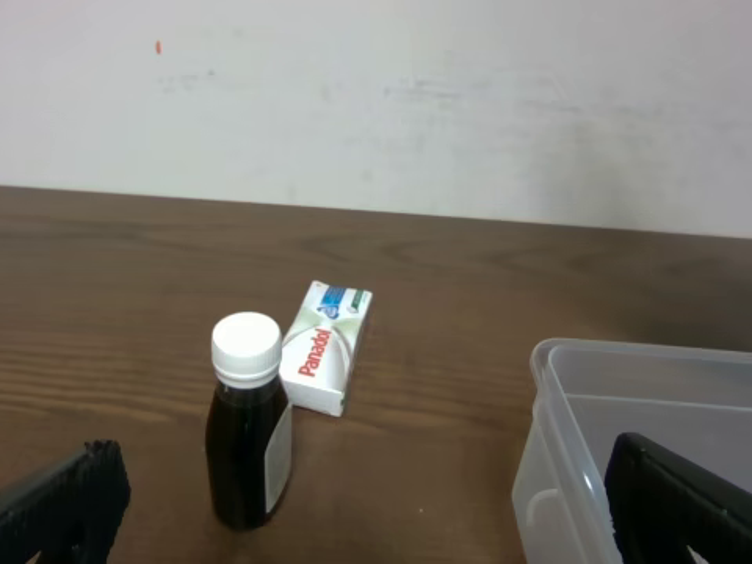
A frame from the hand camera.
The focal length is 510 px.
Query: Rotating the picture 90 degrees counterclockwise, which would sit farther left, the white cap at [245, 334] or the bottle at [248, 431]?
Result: the white cap
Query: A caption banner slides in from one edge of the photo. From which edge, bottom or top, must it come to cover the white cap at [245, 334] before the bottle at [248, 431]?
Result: top
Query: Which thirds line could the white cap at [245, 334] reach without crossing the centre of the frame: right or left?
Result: left
